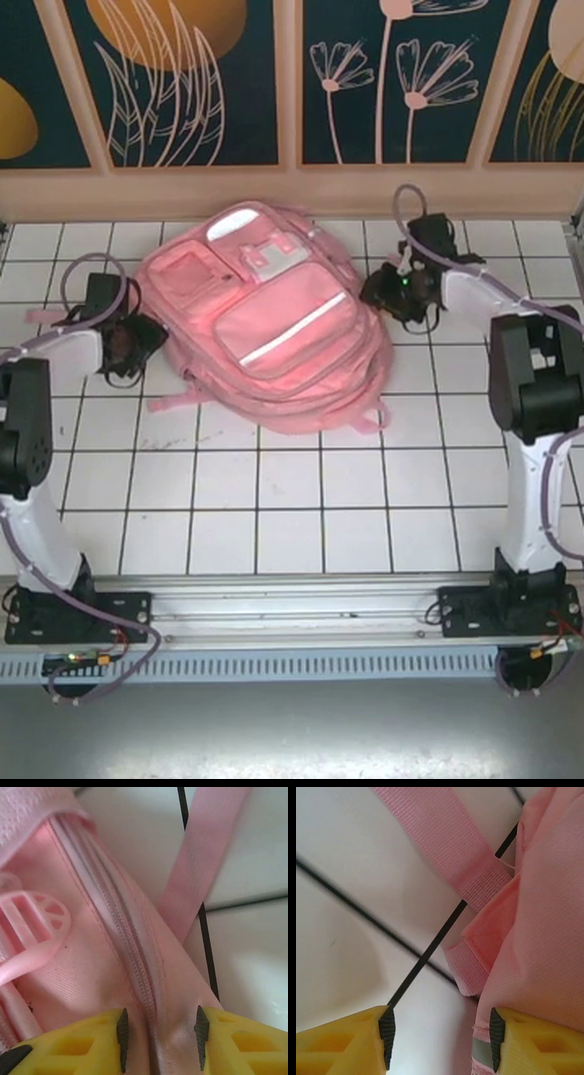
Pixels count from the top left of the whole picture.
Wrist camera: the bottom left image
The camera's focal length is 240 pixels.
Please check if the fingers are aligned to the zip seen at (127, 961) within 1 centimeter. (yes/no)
no
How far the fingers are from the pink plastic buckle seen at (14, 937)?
The Euclidean distance from the gripper fingertips to the pink plastic buckle seen at (14, 937) is 6.7 centimeters.
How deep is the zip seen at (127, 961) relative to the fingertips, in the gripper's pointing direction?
The fingertips would come level with the zip seen at (127, 961) after a forward move of 1.8 centimeters.
